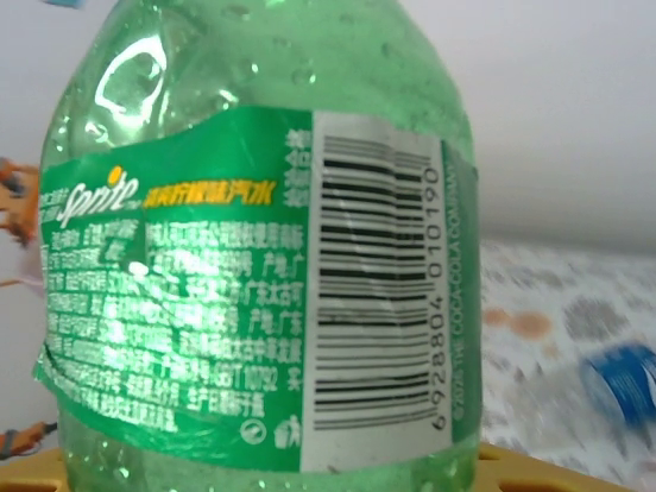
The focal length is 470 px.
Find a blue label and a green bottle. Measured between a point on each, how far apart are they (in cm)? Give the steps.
Blue label: pixel (625, 367), depth: about 38.0 cm
Green bottle: pixel (258, 363), depth: about 5.4 cm
Offset in the image plane: about 29.4 cm
Depth offset = 38.0 - 5.4 = 32.6 cm
Total distance = sqrt(offset in the image plane^2 + depth offset^2) = sqrt(29.4^2 + 32.6^2) = 43.9 cm
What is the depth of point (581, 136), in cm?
52.6
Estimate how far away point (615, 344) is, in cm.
46.5
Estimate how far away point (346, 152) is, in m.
0.057
